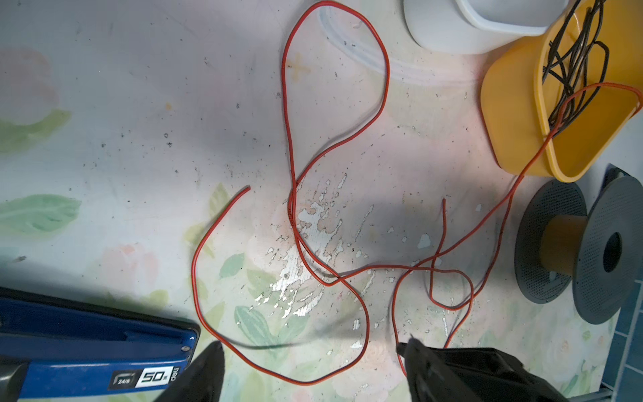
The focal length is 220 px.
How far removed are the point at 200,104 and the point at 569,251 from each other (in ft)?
1.686

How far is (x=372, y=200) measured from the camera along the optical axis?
25.1 centimetres

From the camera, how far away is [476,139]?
0.294 m

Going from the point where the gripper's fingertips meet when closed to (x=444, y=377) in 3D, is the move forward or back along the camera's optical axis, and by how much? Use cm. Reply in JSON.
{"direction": "back", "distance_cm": 2.3}

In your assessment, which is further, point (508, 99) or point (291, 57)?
point (508, 99)

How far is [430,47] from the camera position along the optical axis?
0.788 feet

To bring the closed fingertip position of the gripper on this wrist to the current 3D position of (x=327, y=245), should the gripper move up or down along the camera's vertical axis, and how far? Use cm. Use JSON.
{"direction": "up", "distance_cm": 2.5}

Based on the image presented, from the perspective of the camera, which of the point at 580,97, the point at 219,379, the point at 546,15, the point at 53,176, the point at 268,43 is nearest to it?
the point at 219,379

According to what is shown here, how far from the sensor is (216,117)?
0.189 metres

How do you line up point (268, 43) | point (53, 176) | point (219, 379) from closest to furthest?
point (219, 379) → point (53, 176) → point (268, 43)

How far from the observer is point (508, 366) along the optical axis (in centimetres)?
15.8

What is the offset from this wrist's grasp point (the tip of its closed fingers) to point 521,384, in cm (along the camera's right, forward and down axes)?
(12.5, 3.9, 4.0)

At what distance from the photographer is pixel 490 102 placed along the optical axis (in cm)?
26.7

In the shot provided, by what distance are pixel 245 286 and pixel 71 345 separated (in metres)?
0.116

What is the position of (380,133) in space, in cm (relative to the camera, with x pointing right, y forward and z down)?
(7.3, 24.4, -8.6)

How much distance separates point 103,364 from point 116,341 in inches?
0.75

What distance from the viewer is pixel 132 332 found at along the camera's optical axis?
0.576ft

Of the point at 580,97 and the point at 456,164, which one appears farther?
the point at 580,97

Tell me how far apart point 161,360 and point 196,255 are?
0.074 metres

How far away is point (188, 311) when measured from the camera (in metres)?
0.199

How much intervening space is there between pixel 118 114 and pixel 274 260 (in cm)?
16.2

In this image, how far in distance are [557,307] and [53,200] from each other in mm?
705

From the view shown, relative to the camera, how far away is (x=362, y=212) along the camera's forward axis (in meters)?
0.248

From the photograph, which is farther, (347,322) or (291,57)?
(347,322)

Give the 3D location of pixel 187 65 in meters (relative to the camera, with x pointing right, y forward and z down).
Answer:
(-0.099, 0.178, -0.114)

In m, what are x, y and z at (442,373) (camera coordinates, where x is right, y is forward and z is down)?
(0.042, 0.072, 0.046)

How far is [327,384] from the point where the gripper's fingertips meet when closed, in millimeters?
207
